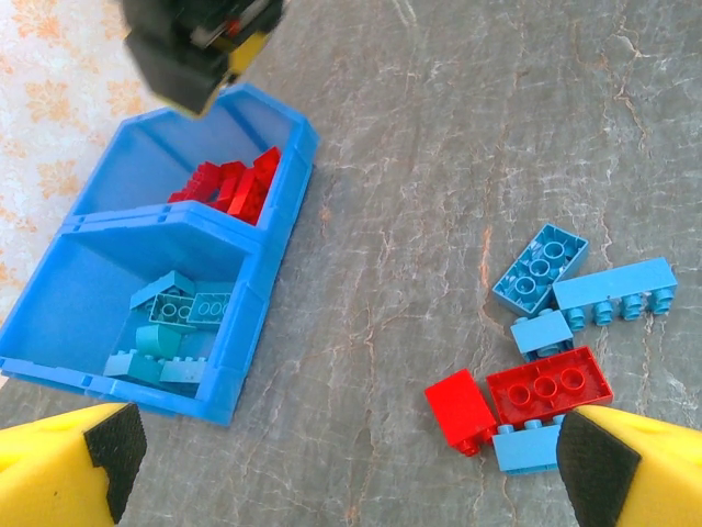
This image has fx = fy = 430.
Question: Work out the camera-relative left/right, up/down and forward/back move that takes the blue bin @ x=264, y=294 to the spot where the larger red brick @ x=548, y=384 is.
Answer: 19.6 cm to the right; 4.6 cm down; 12.8 cm back

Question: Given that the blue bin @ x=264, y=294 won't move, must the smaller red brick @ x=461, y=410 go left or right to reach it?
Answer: left

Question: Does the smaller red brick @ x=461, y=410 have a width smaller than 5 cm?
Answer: yes

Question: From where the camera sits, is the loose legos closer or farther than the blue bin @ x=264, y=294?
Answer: closer

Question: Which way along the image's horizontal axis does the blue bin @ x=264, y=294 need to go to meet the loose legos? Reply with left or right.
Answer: right

